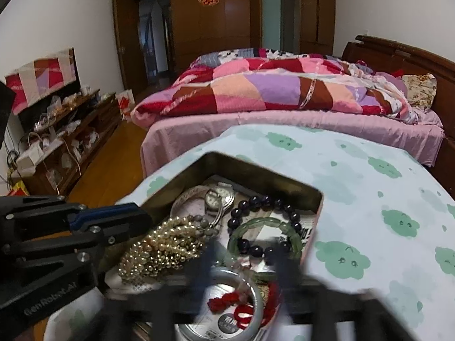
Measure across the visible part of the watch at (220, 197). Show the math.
Physical size ≈ 3.6 cm
Opposite edges: (204, 199), (234, 197)
Size in pixels = sqrt((234 - 204)^2 + (199 - 197)^2) = 30 px
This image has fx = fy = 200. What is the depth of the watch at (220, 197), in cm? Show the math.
Distance = focal length * physical size / size in pixels = 200 * 3.6 / 30 = 24.0 cm
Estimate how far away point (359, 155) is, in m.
0.311
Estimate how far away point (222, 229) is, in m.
0.212
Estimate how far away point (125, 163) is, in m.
1.387
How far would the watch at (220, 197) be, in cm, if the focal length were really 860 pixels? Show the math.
Distance = focal length * physical size / size in pixels = 860 * 3.6 / 30 = 103.2 cm
